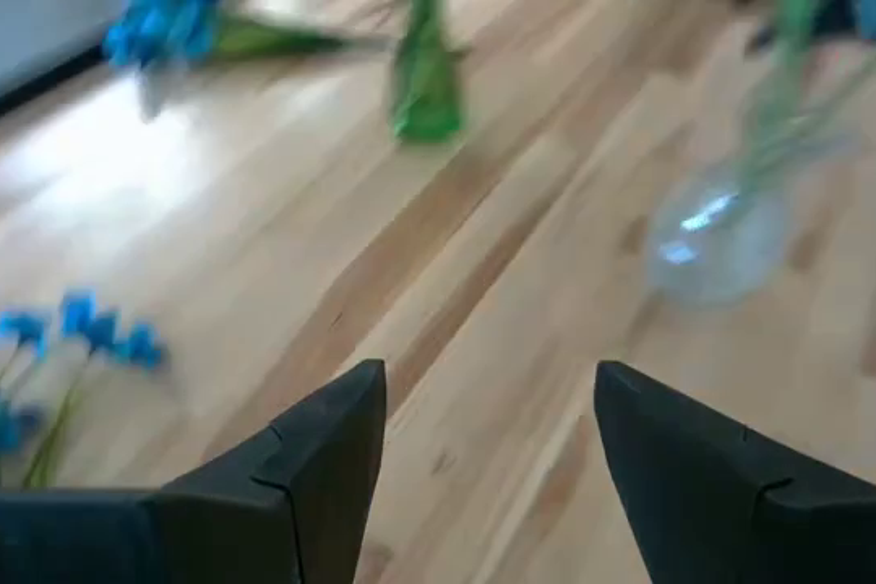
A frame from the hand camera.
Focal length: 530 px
In the wrist view, the vertical jog that puts the tool tip in line with the green vase located at (425,78) is 0.08 metres up.
